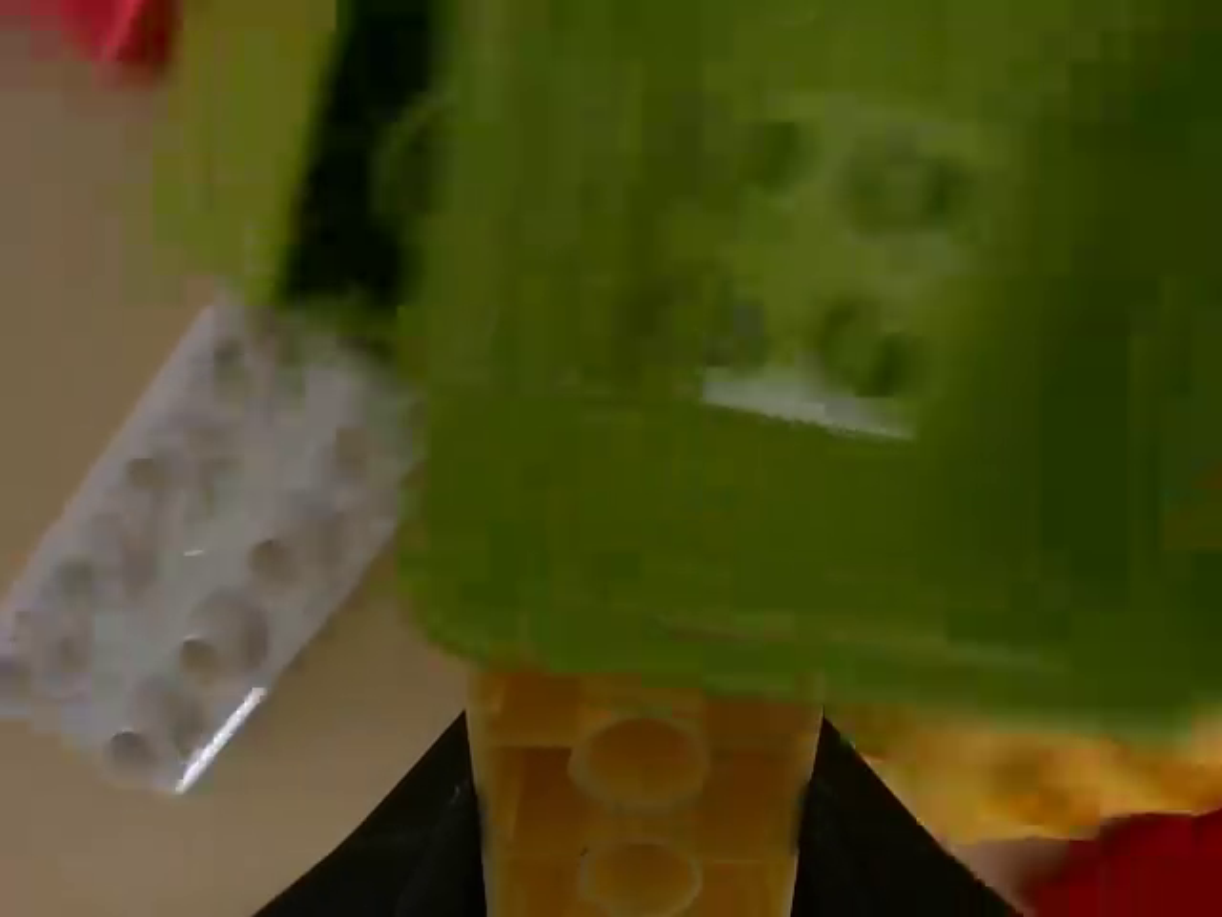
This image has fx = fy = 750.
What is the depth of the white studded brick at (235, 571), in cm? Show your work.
Physical size ≈ 3.5 cm
Endpoints: (91, 471), (318, 629)
Size in the image = √((318 − 91)² + (629 − 471)²) = 277 px
Depth = focal length × physical size ÷ size in the image = 750 × 3.5 ÷ 277 = 9.5 cm
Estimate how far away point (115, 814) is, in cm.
11.6
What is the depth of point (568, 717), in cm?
7.0
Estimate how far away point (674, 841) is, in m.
0.07
